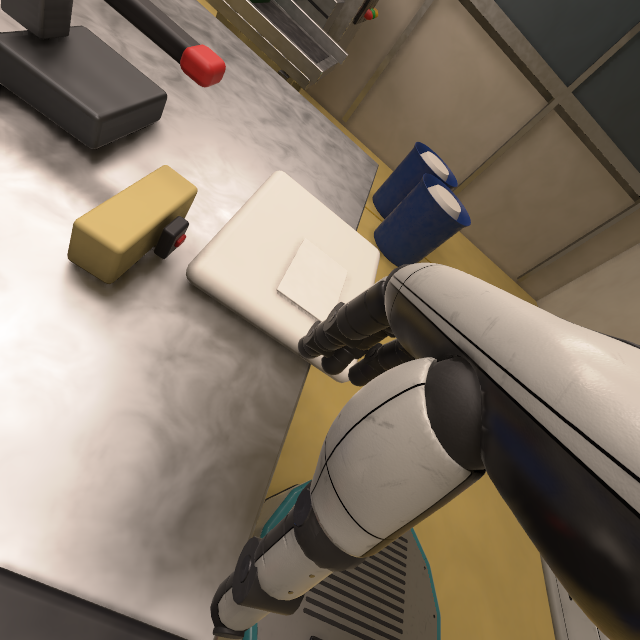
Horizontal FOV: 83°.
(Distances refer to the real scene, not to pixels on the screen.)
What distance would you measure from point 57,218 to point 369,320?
38.2 centimetres

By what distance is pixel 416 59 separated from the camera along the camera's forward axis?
10.060 feet

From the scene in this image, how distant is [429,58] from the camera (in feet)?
9.979

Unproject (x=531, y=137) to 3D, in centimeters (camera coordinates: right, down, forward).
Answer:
(189.4, -163.5, 323.6)

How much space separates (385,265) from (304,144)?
1.768 metres

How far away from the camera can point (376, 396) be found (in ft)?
0.354

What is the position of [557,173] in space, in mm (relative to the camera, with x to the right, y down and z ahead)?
(2217, -1367, 3372)

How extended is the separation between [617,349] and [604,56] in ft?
12.971

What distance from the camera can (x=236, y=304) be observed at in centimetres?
44.1

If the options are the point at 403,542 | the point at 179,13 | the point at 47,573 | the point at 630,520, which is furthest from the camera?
the point at 403,542

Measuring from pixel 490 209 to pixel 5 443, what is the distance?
164.35 inches

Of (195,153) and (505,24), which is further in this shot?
(505,24)

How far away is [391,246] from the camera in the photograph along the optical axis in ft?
8.336

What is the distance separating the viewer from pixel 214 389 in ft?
1.288

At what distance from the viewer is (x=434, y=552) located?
4.891ft

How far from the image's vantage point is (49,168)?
415 mm

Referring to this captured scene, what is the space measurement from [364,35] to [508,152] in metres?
1.642

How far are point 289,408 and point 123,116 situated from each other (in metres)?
0.434

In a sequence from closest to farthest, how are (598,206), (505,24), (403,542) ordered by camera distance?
(403,542)
(505,24)
(598,206)

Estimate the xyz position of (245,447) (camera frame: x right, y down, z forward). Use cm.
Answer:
(-7.8, 13.4, 37.9)

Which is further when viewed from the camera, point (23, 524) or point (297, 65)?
point (297, 65)

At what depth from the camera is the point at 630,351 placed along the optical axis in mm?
82

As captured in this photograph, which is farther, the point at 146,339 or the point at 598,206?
the point at 598,206
